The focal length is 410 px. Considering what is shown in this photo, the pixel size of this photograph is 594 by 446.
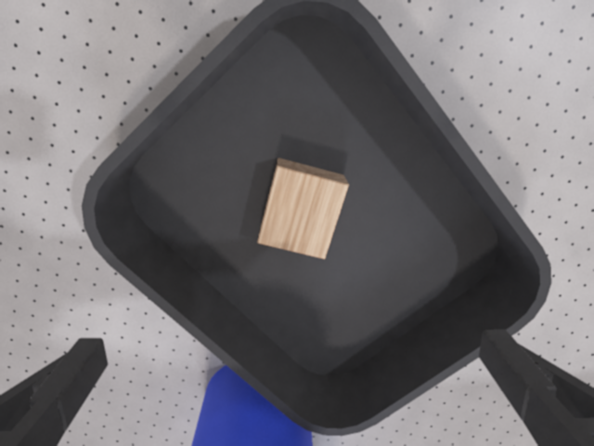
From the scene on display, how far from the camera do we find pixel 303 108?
0.682 feet

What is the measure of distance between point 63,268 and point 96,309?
32 millimetres

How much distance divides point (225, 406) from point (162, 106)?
6.46 inches

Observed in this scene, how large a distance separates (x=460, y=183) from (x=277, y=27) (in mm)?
125

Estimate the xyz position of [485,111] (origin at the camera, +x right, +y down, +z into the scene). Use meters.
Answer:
(0.099, -0.058, 0.213)

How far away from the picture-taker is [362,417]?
22.9 centimetres

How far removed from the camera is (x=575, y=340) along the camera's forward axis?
26.5 cm

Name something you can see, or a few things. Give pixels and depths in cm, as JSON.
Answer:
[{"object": "tray", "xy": [391, 241], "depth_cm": 23.5}, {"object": "block", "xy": [302, 208], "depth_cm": 20.5}]

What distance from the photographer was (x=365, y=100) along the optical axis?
0.207 meters

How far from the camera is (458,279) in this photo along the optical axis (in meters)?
0.244

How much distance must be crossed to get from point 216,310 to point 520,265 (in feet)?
0.540

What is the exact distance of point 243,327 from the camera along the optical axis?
0.785ft

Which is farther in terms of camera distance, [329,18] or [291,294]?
[291,294]

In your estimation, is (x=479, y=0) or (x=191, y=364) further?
(x=191, y=364)

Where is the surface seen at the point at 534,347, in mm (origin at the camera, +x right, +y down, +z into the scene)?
(154, 81, 266)

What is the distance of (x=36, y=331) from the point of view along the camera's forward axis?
25.5 centimetres

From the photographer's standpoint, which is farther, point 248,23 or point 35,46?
point 35,46

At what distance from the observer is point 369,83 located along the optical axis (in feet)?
0.670
